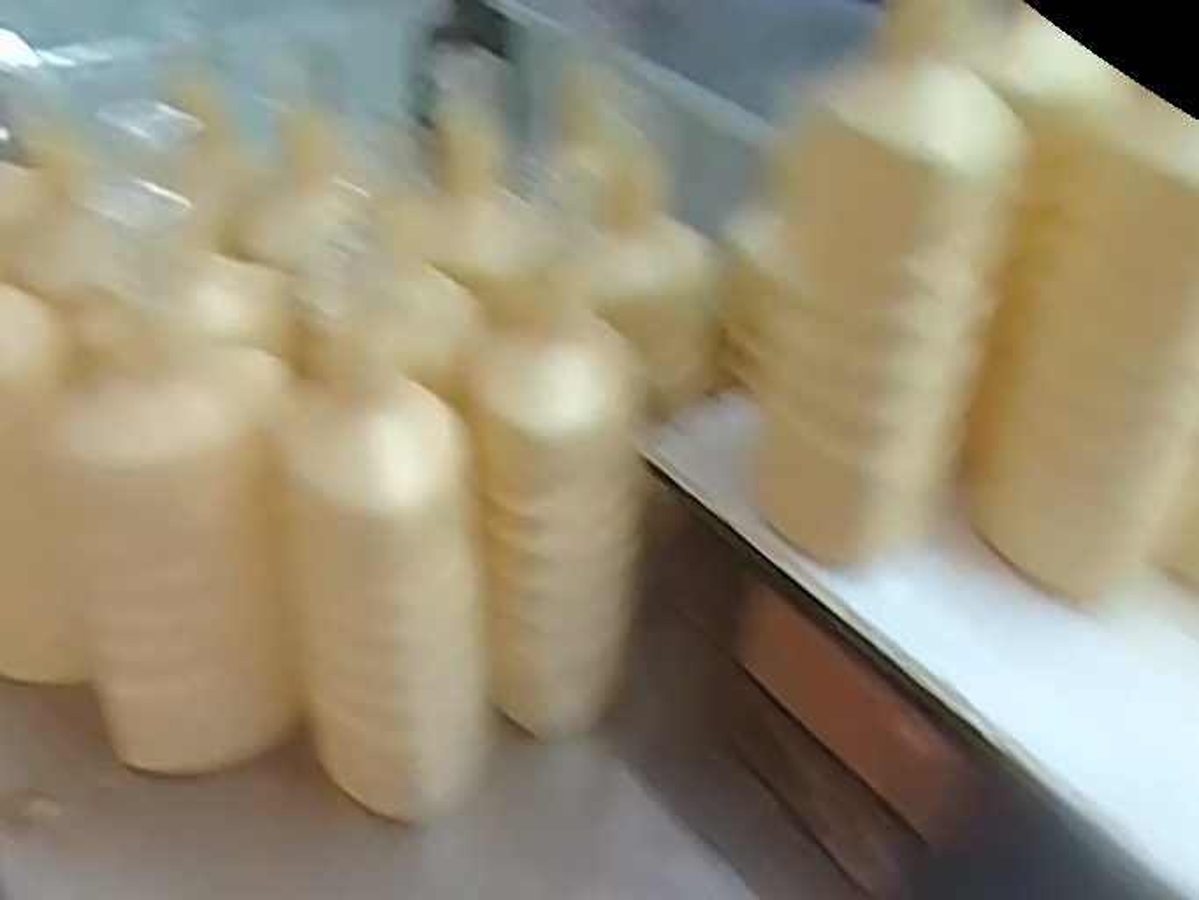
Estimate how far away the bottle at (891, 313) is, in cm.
45.0
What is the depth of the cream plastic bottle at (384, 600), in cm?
49.5
